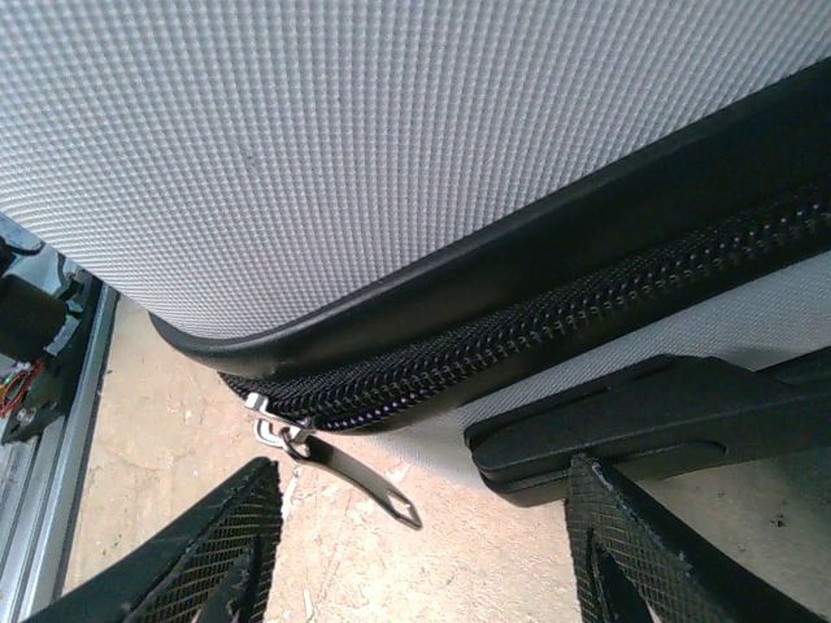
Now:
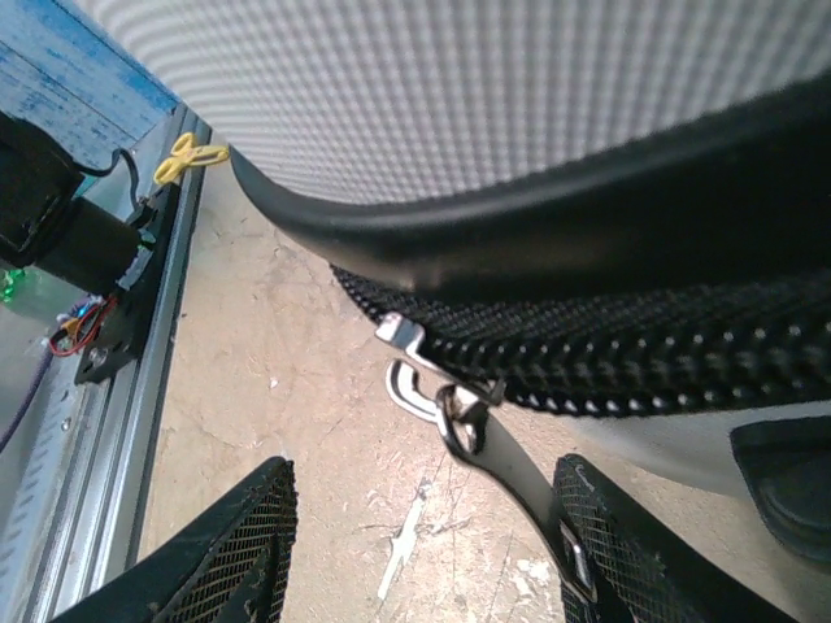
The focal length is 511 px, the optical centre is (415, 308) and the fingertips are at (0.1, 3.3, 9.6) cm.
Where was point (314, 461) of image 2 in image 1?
[219, 468]
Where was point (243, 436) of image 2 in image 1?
[162, 461]
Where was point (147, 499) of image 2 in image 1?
[75, 527]
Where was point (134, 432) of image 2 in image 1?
[62, 476]
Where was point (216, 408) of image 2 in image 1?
[138, 442]
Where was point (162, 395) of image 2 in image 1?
[90, 440]
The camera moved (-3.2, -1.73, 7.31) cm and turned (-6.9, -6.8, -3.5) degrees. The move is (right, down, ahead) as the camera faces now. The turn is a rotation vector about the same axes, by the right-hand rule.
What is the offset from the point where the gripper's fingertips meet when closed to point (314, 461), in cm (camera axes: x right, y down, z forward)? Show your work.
In image 1: (219, 468)
Lens distortion: small
Without the rotation = (219, 468) rotated by (6.9, 6.8, 3.5) degrees = (283, 388)
Parallax in y = 388 - 461 = -73 px
Pixels from centre = 388 - 308 = 80 px
Depth = (focal length × move down - pixels from centre × move ahead) / parallax = (511 × (-1.73) - 80 × 7.31) / (-73) = (-884.03 - 584.8) / (-73) = -1468.83 / (-73) = 20.1 cm
Right of the camera = (x - centre x) × depth / focal length = (314 - 415) × 20.1 / 511 = -4.0 cm
Down from the camera = (y - centre y) × depth / focal length = (461 - 308) × 20.1 / 511 = 6.0 cm
From the fingertips = (right, down, depth) - fingertips = (-4.0, 6.0, 20.1) - (0.1, 3.3, 9.6) = (-4.1, 2.7, 10.5) cm
Between the fingers? no
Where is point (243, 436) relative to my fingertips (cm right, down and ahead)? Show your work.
In image 1: (162, 461)
Lens distortion: small
Without the rotation = (162, 461) rotated by (6.9, 6.8, 3.5) degrees = (233, 378)
Parallax in y = 378 - 436 = -58 px
Pixels from centre = 378 - 308 = 70 px
Depth = (focal length × move down - pixels from centre × move ahead) / parallax = (511 × (-1.73) - 70 × 7.31) / (-58) = (-884.03 - 511.7) / (-58) = -1395.73 / (-58) = 24.1 cm
Right of the camera = (x - centre x) × depth / focal length = (243 - 415) × 24.1 / 511 = -8.1 cm
Down from the camera = (y - centre y) × depth / focal length = (436 - 308) × 24.1 / 511 = 6.0 cm
From the fingertips = (right, down, depth) - fingertips = (-8.1, 6.0, 24.1) - (0.1, 3.3, 9.6) = (-8.2, 2.7, 14.5) cm
Between the fingers? no
